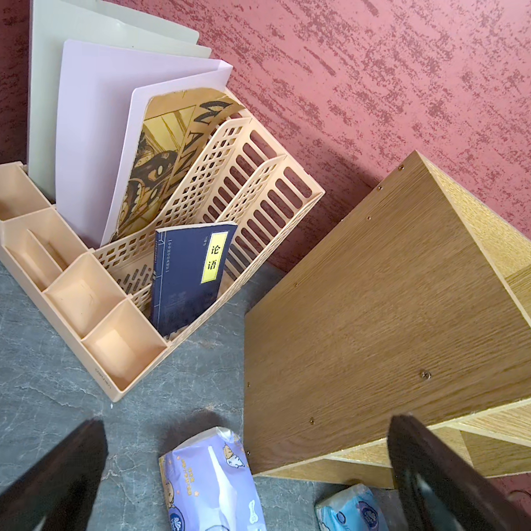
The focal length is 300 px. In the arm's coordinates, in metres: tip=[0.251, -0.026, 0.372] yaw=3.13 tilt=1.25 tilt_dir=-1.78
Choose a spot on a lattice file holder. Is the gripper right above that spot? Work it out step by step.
Lattice file holder: at (247, 185)
Spot straight below the gripper: (79, 512)
Offset right in the picture ≈ 0.074 m
Offset up in the picture ≈ 0.341 m
Picture right, in the arm's axes = (cos(yaw), sin(yaw)) = (cos(3.13), sin(3.13)) = (-1.000, 0.012)
Picture up, in the arm's axes = (-sin(yaw), cos(yaw)) = (-0.012, -1.000)
Move = offset right × picture right + offset up × picture up = 0.074 × (-1.000, 0.012) + 0.341 × (-0.012, -1.000) = (-0.078, -0.340) m
Goal = tip + move = (0.251, -0.026) + (-0.078, -0.340) = (0.173, -0.366) m
Distance to move = √((-0.078)² + (-0.340)²) = 0.349 m
Lined up (within 0.02 m)? 0.349 ≥ 0.02, so no
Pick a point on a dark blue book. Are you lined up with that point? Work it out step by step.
Dark blue book: at (190, 248)
Spot straight below the gripper: (79, 512)
Offset right in the picture ≈ 0.034 m
Offset up in the picture ≈ 0.279 m
Picture right, in the arm's axes = (cos(yaw), sin(yaw)) = (cos(3.13), sin(3.13)) = (-1.000, 0.012)
Picture up, in the arm's axes = (-sin(yaw), cos(yaw)) = (-0.012, -1.000)
Move = offset right × picture right + offset up × picture up = 0.034 × (-1.000, 0.012) + 0.279 × (-0.012, -1.000) = (-0.037, -0.279) m
Goal = tip + move = (0.251, -0.026) + (-0.037, -0.279) = (0.214, -0.305) m
Distance to move = √((-0.037)² + (-0.279)²) = 0.281 m
Lined up (within 0.02 m)? 0.281 ≥ 0.02, so no
